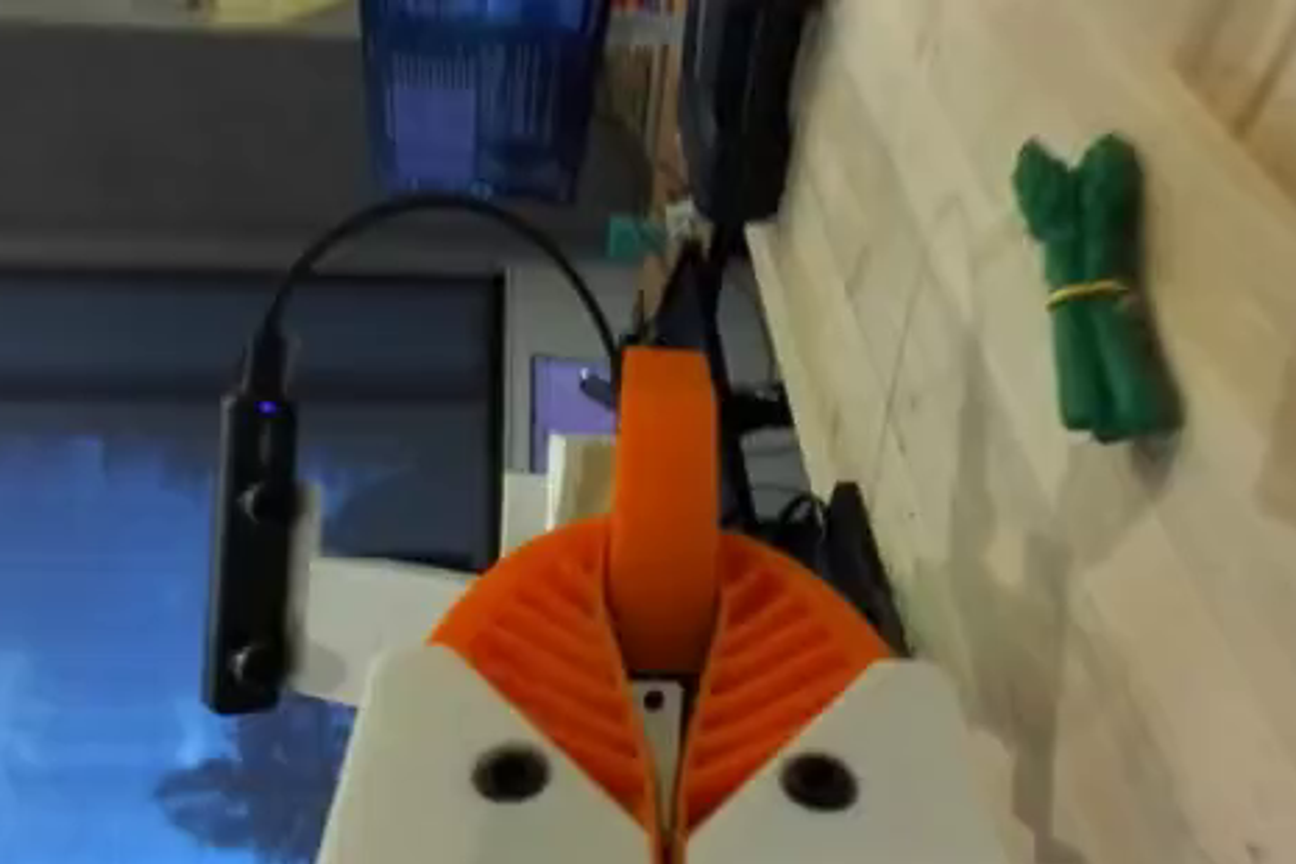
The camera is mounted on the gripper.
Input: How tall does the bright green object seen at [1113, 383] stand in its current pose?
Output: 29 millimetres
